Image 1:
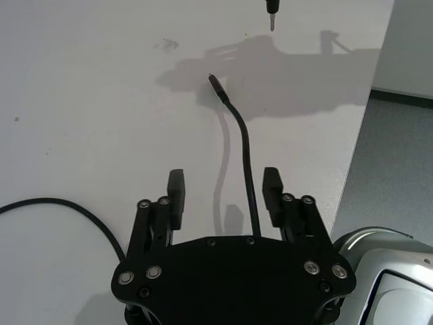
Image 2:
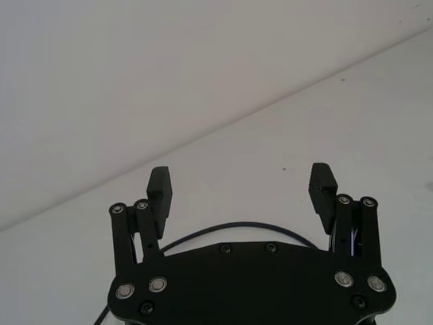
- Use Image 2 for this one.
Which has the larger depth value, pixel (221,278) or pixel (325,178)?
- Pixel (325,178).
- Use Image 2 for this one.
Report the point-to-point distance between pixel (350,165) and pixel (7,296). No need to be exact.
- 17in.
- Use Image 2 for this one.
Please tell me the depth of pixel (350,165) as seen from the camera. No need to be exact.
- 15in.
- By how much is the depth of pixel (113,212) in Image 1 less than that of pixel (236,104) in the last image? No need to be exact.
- 13in.
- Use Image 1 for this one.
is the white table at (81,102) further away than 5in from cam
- Yes.
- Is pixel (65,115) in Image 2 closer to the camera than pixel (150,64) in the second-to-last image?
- No.
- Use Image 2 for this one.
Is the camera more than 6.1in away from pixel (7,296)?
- Yes.
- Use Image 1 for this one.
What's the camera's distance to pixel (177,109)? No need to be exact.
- 10in.
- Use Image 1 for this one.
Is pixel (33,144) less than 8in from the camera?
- No.
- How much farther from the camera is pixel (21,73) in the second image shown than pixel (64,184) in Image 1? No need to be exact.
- 6in.
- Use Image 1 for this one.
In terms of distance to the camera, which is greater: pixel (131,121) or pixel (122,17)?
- Pixel (122,17).
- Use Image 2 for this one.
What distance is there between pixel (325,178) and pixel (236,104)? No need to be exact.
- 16in.
